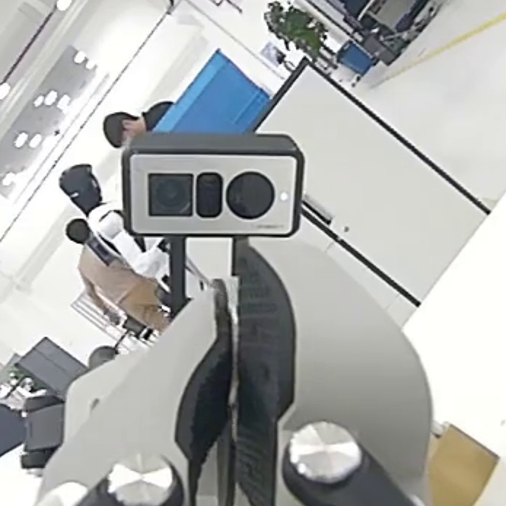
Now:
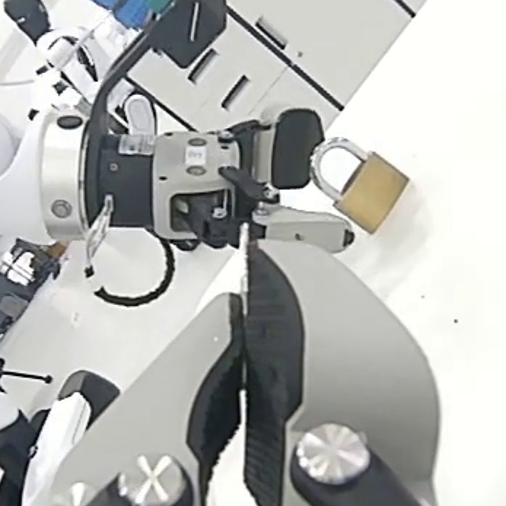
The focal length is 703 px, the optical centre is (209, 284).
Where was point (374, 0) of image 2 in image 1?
[424, 176]
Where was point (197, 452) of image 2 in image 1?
on the gripper
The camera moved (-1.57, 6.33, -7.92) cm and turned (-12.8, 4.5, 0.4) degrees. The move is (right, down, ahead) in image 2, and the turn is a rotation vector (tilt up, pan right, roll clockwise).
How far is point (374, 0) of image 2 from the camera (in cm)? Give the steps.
In image 1: (424, 176)
Lens distortion: small
Without the rotation = (424, 176) rotated by (12.8, -4.5, -0.4) degrees = (375, 9)
Disparity in y = 9 - 0 = 9 px, too small to triangulate
Estimated depth ≈ 210.1 cm
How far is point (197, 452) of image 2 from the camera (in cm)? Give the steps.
In image 1: it moves with the camera, so can't triangulate
Estimated depth ≈ 9.4 cm
